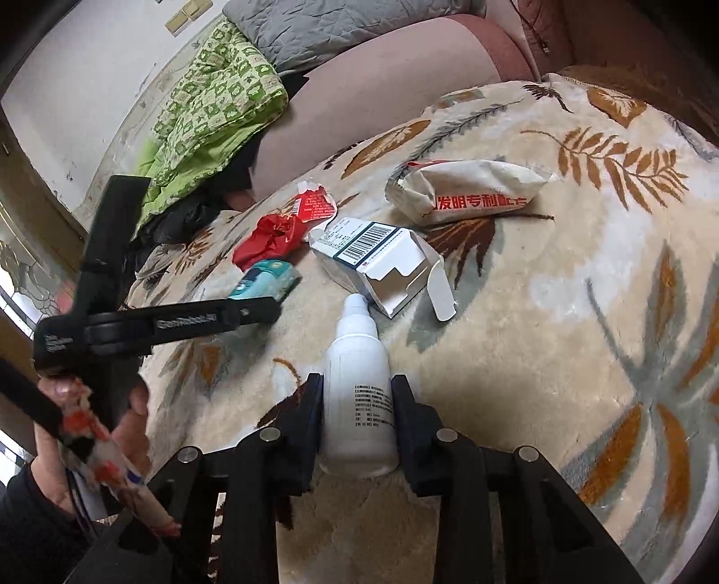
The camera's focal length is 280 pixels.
I need the width of the white plastic spray bottle. Use cm.
=> 2.7 cm.
Checking: how far is the blanket at (580, 343) from my camera right now, in cm?
=> 8.5 cm.
Using depth, how far is the white cardboard medicine box at (383, 262) from the blanket at (580, 343), in cm?
=> 10.1 cm.
Is it the white cardboard medicine box or the white plastic spray bottle that's closer to the camera?
=> The white plastic spray bottle.
